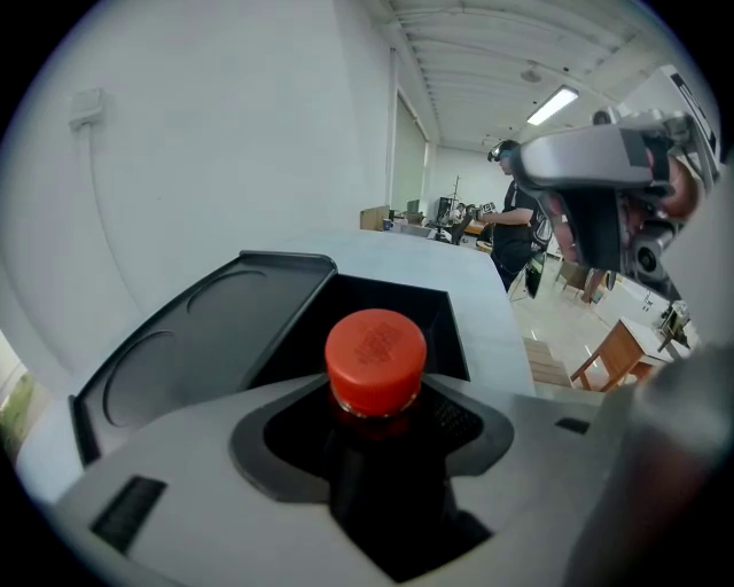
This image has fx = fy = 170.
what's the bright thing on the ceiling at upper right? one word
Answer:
light
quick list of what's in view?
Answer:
bottle cap, black box, table, person, wooden stool, ceiling light
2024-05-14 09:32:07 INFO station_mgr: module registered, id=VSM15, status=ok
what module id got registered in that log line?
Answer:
VSM15
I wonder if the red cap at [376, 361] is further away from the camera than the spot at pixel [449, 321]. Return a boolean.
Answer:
false
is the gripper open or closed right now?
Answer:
I can't tell for sure from this view whether it's open or closed.
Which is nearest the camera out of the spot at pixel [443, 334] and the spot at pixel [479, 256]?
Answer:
the spot at pixel [443, 334]
